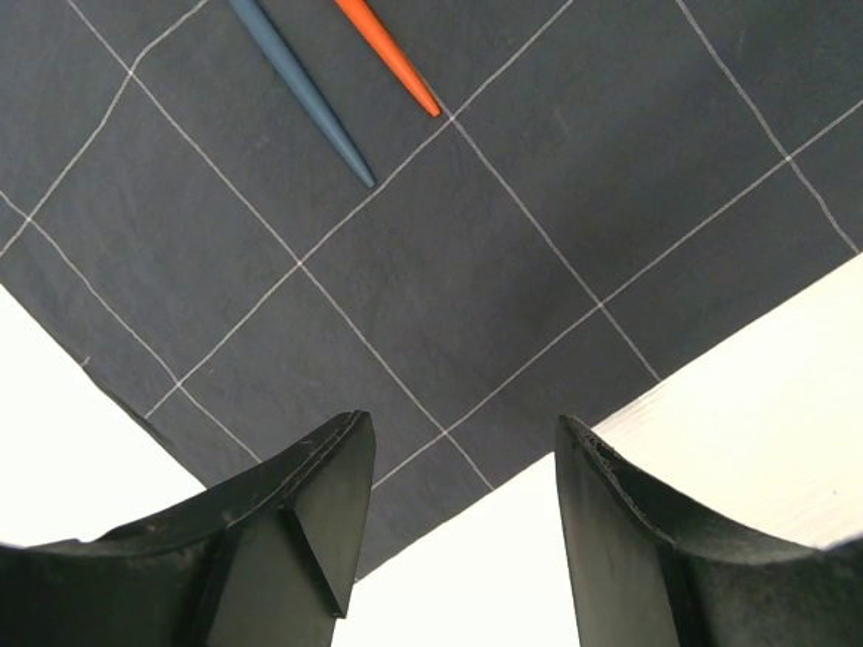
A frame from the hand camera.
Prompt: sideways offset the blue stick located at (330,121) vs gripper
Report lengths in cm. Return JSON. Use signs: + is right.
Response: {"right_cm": -5.7}

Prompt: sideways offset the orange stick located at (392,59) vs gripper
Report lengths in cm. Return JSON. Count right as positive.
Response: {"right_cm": -3.1}

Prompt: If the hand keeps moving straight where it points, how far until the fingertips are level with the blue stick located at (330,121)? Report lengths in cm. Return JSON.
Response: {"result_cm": 13.5}

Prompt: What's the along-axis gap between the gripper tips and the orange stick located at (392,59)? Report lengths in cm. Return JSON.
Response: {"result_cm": 14.5}

